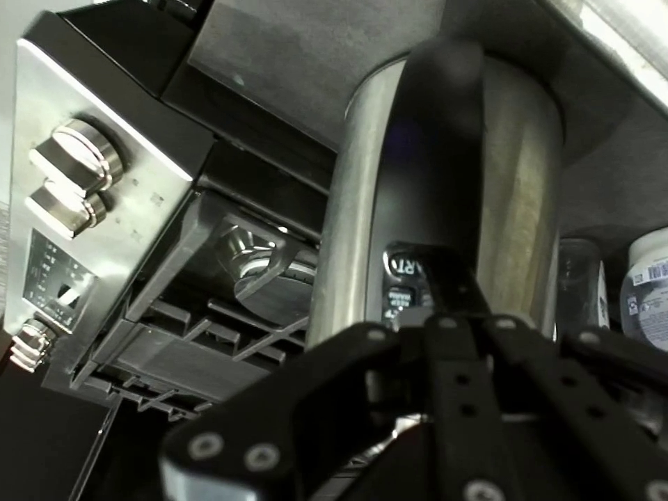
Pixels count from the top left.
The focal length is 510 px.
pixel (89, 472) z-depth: 136cm
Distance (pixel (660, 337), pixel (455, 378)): 33cm
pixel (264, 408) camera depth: 10cm
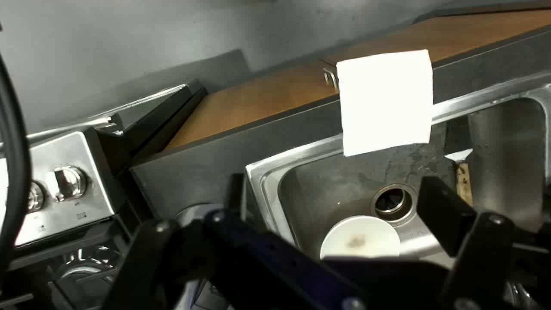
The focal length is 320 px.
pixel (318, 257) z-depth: 75cm
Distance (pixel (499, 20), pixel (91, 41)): 144cm
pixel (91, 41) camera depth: 133cm
